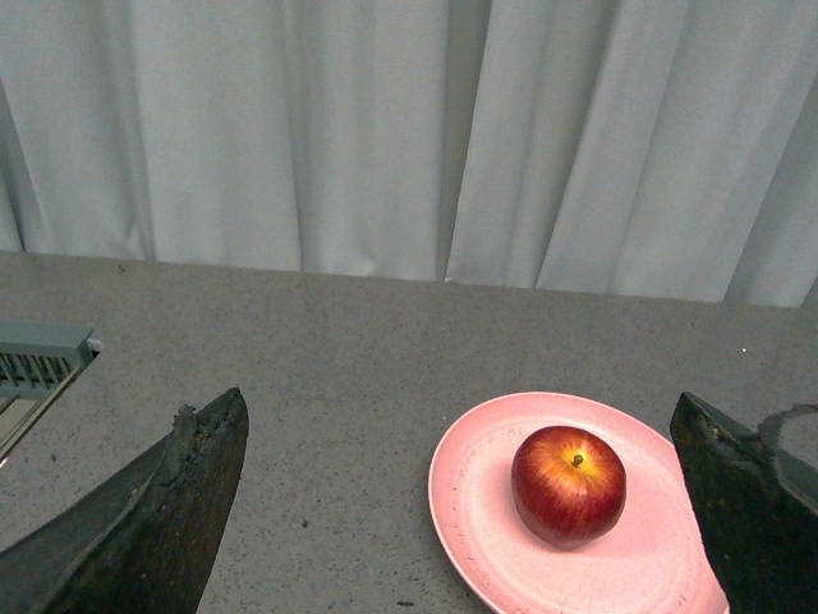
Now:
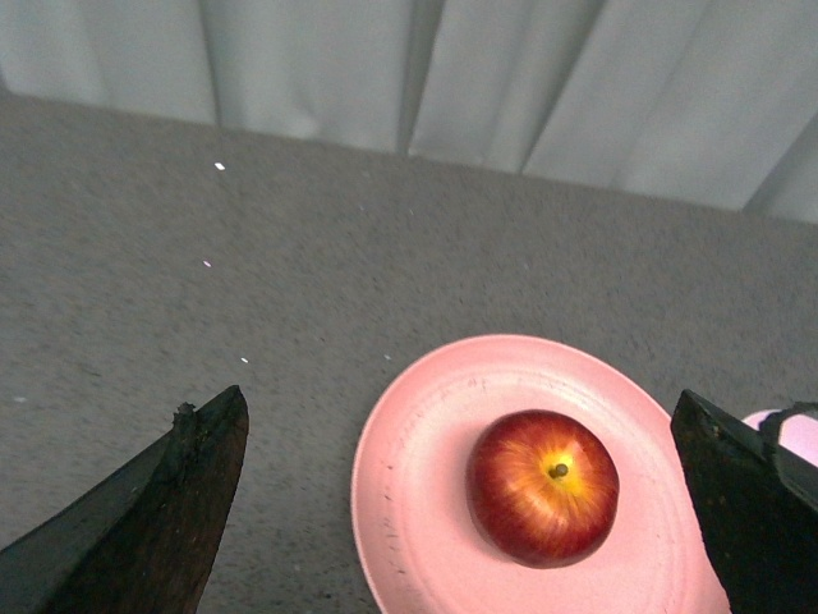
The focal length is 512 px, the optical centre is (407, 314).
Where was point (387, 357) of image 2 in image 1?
[444, 418]
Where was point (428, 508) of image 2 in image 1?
[487, 516]
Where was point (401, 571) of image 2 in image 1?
[470, 558]
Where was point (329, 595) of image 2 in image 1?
[417, 578]
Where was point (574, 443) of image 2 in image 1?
[586, 442]
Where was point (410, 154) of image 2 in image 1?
[447, 280]
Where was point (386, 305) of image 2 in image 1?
[439, 383]
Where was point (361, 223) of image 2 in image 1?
[414, 329]
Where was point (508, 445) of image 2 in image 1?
[538, 444]
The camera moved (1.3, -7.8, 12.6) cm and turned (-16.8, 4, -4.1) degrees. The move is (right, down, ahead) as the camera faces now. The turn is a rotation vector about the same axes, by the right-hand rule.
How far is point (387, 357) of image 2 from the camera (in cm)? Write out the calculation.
Same point in image 1: (444, 418)
Lens distortion: small
Without the rotation = (444, 418) rotated by (16.8, -4, 4.1) degrees = (406, 267)
Parallax in y = 267 − 357 = -90 px
Pixels from centre = 267 − 314 = -47 px
Depth = (focal length × move down − pixels from centre × move ahead) / parallax = (512 × (-7.8) − (-47) × 12.6) / (-90) = (-3993.6 − (-592.2)) / (-90) = -3401.4 / (-90) = 37.8 cm
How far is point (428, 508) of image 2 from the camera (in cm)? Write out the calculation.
Same point in image 1: (487, 516)
Lens distortion: small
Without the rotation = (487, 516) rotated by (16.8, -4, 4.1) degrees = (438, 359)
Parallax in y = 359 − 508 = -149 px
Pixels from centre = 359 − 314 = 45 px
Depth = (focal length × move down − pixels from centre × move ahead) / parallax = (512 × (-7.8) − 45 × 12.6) / (-149) = (-3993.6 − 567) / (-149) = -4560.6 / (-149) = 30.6 cm
